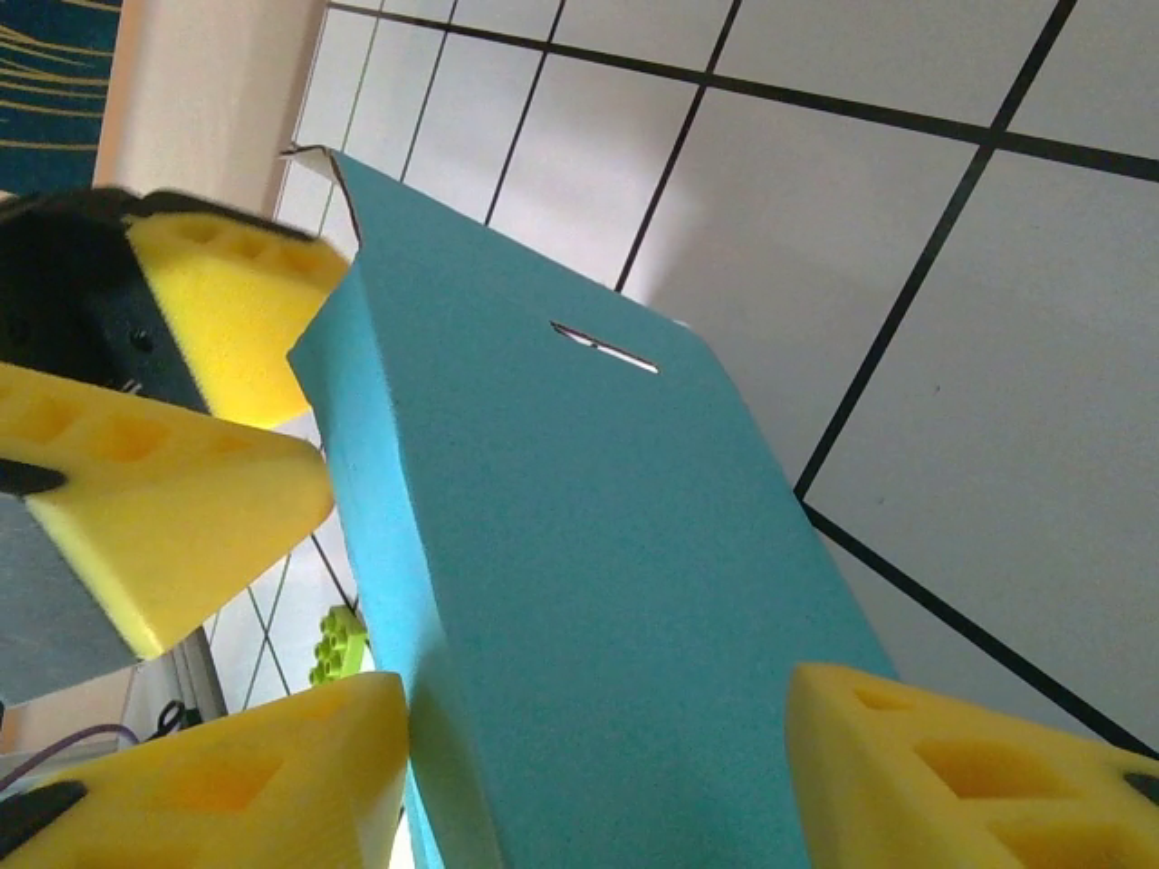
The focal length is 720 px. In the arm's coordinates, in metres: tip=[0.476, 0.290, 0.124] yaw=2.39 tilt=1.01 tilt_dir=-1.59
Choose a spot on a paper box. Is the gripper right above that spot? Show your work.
Paper box: pixel (598, 578)
Going straight down, the gripper lands at: (594, 705)
Gap right in the image: about -0.009 m
Gap up in the image: about 0.017 m
Image right, in the arm's axes = (cos(yaw), sin(yaw)) = (cos(2.39), sin(2.39)) = (-0.731, 0.683)
Image up, in the arm's axes = (-sin(yaw), cos(yaw)) = (-0.683, -0.731)
Move = gap right * image right + gap up * image up = -0.009 * (-0.731, 0.683) + 0.017 * (-0.683, -0.731) = (-0.005, -0.019) m
Goal = tip + move = (0.476, 0.290) + (-0.005, -0.019) = (0.471, 0.271) m
Length of the move = sqrt((-0.005)^2 + (-0.019)^2) = 0.01965 m
Lined up (within 0.02 m)? 0.01965 < 0.02, so yes
